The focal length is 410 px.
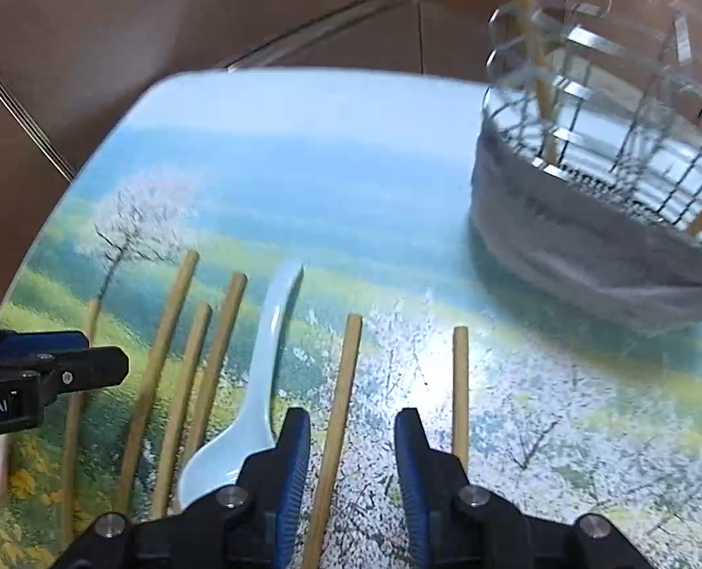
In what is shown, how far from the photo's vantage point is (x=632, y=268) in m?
0.135

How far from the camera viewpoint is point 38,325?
244 millimetres

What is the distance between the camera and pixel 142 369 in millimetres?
213

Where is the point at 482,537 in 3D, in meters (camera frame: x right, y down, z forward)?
(0.024, 0.046, 0.061)

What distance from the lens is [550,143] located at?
0.145 m

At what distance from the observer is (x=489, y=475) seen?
161 millimetres

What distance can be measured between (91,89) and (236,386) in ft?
1.202

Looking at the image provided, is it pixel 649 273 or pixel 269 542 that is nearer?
pixel 269 542

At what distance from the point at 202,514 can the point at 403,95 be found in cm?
30.3

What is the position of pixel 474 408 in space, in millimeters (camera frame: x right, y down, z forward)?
(57, 57, 177)

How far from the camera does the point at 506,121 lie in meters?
0.164

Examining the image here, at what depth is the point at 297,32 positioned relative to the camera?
45.9 cm

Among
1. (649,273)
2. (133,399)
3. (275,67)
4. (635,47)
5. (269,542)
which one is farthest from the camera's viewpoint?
(635,47)

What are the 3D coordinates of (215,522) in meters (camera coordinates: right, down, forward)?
(-0.026, 0.045, 0.065)

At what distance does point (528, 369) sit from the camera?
0.594 feet

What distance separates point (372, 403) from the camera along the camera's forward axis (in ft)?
0.610

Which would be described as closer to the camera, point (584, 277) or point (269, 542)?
point (269, 542)

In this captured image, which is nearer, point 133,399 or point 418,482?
point 418,482

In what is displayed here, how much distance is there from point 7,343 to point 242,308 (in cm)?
13.3

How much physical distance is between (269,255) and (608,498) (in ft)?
0.735

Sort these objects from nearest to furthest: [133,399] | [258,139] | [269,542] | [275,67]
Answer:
[269,542]
[133,399]
[258,139]
[275,67]

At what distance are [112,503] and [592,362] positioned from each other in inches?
10.62

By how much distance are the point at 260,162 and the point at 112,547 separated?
262 millimetres
